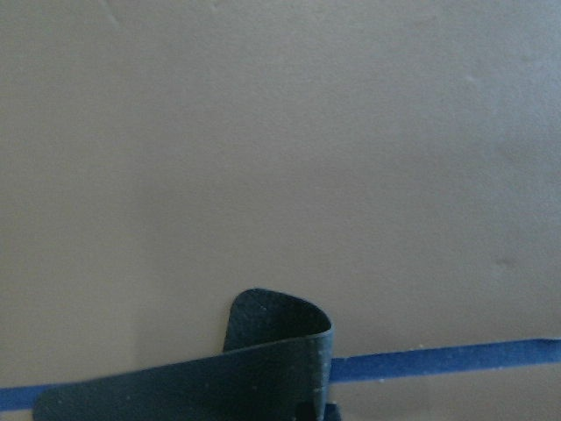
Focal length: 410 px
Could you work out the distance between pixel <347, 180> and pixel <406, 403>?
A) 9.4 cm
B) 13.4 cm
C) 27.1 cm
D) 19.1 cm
A) 9.4 cm

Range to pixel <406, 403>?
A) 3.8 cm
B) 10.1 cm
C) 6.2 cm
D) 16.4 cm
D) 16.4 cm

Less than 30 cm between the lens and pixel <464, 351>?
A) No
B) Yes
B) Yes

